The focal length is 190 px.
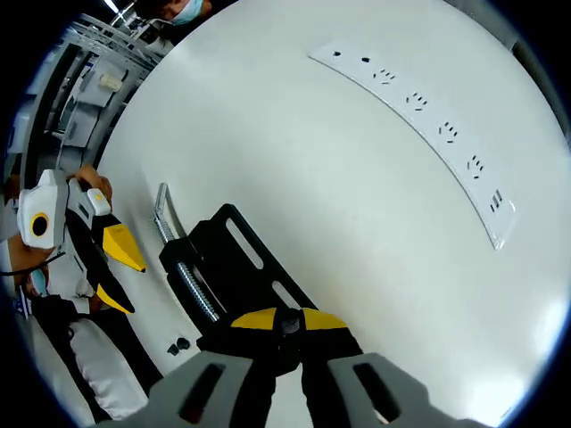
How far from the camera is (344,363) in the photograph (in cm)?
5.1

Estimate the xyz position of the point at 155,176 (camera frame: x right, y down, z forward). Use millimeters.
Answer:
(-194, -65, 220)

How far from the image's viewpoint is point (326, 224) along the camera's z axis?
0.150 meters

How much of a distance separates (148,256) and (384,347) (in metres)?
0.315

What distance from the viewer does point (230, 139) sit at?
18.1cm

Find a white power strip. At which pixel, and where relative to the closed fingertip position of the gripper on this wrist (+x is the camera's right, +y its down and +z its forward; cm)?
(428, 125), offset (12.6, -15.1, -0.3)

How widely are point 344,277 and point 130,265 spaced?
18.0 cm

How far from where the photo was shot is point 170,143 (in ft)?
0.701

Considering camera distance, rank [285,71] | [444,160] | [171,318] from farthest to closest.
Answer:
[171,318], [285,71], [444,160]

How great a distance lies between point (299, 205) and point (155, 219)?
0.486 feet

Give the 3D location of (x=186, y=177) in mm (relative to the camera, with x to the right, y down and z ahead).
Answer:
(-123, -51, 198)

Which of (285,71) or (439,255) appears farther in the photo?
(285,71)

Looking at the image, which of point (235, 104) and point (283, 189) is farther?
point (235, 104)

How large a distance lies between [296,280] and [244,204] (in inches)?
3.29

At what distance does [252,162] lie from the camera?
6.74 inches

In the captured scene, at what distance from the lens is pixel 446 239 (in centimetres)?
11.8

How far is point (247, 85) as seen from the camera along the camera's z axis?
0.591ft

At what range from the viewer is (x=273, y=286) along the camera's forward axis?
0.159m
